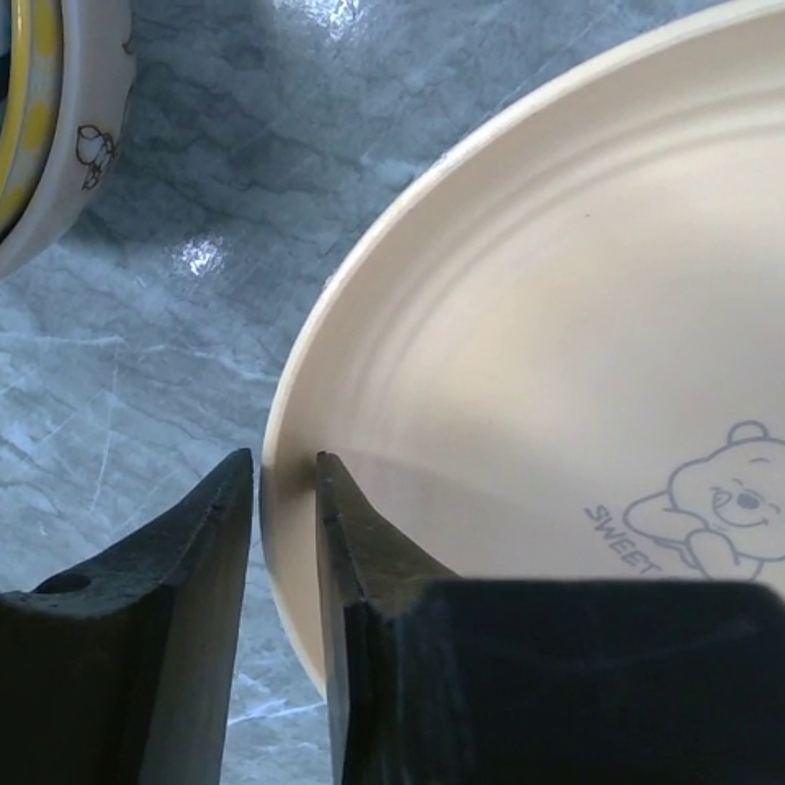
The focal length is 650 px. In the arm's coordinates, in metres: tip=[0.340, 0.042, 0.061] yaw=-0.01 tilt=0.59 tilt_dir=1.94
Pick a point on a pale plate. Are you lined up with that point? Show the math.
Pale plate: at (555, 363)
Going straight down, the gripper lands at: (280, 469)
Offset right in the picture ≈ 0.060 m
Offset up in the picture ≈ 0.024 m
Picture right, in the arm's axes = (cos(yaw), sin(yaw)) = (cos(-0.01), sin(-0.01)) = (1.000, -0.010)
Picture up, in the arm's axes = (-sin(yaw), cos(yaw)) = (0.010, 1.000)
Move = offset right * picture right + offset up * picture up = 0.060 * (1.000, -0.010) + 0.024 * (0.010, 1.000) = (0.060, 0.023) m
Target = tip + move = (0.340, 0.042) + (0.060, 0.023) = (0.400, 0.065) m
Distance to move = sqrt(0.060^2 + 0.023^2) = 0.064 m
Lined up (within 0.02 m)? 0.064 >= 0.02, so no
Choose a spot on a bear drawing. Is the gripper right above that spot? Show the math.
Bear drawing: at (733, 511)
Going straight down, the gripper lands at: (280, 469)
Offset right in the picture ≈ 0.104 m
Offset up in the picture ≈ -0.010 m
Picture right, in the arm's axes = (cos(yaw), sin(yaw)) = (cos(-0.01), sin(-0.01)) = (1.000, -0.010)
Picture up, in the arm's axes = (-sin(yaw), cos(yaw)) = (0.010, 1.000)
Move = offset right * picture right + offset up * picture up = 0.104 * (1.000, -0.010) + (-0.010) * (0.010, 1.000) = (0.104, -0.011) m
Target = tip + move = (0.340, 0.042) + (0.104, -0.011) = (0.444, 0.031) m
Distance to move = sqrt(0.104^2 + (-0.011)^2) = 0.105 m
Lined up (within 0.02 m)? 0.105 >= 0.02, so no
